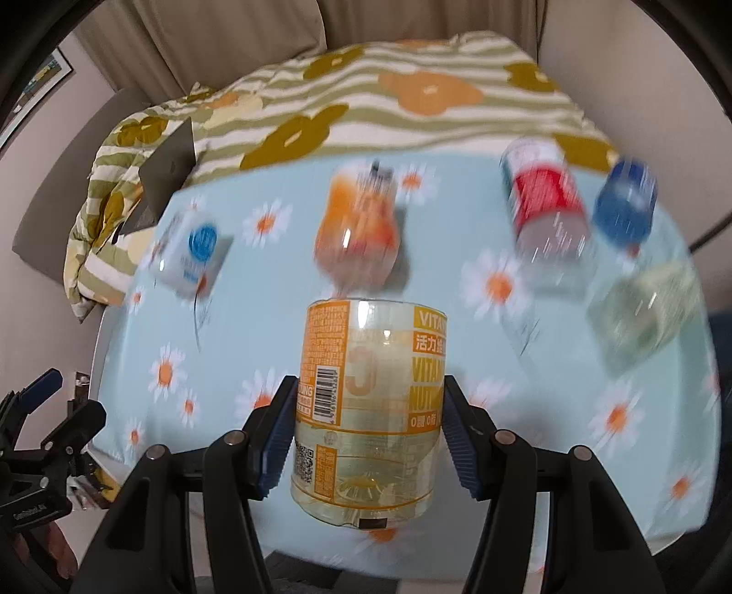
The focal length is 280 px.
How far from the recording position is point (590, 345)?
0.563 ft

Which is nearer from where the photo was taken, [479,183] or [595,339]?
[595,339]

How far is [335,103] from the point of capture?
593mm

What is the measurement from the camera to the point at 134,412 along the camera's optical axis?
0.743ft

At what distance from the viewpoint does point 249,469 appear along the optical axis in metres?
0.066

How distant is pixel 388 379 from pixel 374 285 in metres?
0.134

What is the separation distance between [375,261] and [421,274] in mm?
52

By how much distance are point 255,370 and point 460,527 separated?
20.3 centimetres

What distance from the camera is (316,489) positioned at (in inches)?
3.18

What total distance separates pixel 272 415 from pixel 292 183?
10.65 inches

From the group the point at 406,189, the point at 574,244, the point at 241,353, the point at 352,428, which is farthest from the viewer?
the point at 406,189

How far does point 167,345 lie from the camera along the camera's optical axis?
0.806ft

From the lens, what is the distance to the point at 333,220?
185 mm

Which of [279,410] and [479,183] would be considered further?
[479,183]

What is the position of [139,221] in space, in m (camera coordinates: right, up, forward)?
(-0.722, 0.285, 0.642)

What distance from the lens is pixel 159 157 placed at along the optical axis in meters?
0.516

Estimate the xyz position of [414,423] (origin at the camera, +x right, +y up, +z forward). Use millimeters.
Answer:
(16, -36, 85)
